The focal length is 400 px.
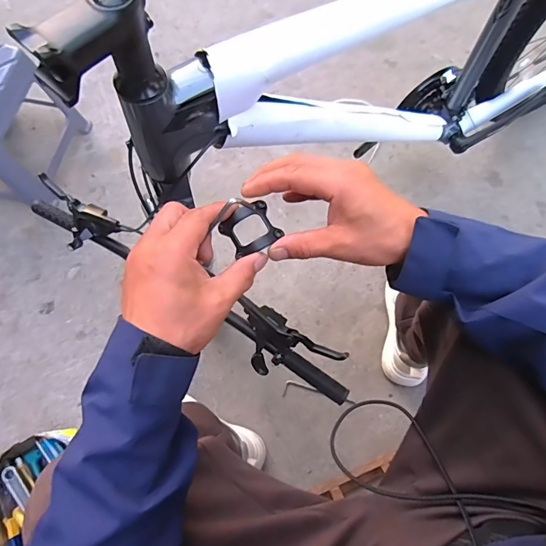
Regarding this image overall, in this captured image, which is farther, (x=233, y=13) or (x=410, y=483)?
(x=233, y=13)

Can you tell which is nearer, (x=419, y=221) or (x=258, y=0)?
(x=419, y=221)

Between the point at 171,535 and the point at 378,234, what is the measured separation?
0.292m

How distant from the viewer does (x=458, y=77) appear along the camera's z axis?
2.552 feet

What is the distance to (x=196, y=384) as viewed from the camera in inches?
34.99

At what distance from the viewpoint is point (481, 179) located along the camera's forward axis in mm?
1040

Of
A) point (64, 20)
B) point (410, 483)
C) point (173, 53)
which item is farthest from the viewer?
point (173, 53)

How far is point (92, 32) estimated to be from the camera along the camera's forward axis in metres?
0.294

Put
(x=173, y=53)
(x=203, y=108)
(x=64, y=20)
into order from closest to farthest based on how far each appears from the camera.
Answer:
1. (x=64, y=20)
2. (x=203, y=108)
3. (x=173, y=53)

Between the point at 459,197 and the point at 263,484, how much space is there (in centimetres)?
82.9

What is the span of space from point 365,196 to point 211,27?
1049mm

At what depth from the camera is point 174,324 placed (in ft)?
0.985

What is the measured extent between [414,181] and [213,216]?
80.0 cm

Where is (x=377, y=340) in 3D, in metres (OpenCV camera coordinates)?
(0.233, 0.150, 0.905)

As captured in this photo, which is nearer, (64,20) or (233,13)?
(64,20)

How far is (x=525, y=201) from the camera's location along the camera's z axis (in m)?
1.002

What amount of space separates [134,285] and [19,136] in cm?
106.8

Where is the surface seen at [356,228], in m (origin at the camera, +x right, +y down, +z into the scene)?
(0.070, -0.038, 0.340)

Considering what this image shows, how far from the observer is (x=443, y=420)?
471 mm

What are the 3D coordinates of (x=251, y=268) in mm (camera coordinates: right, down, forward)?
(-19, -4, 351)

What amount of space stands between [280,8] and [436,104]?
657 millimetres

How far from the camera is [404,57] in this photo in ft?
3.796

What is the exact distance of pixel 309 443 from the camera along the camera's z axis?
33.55 inches
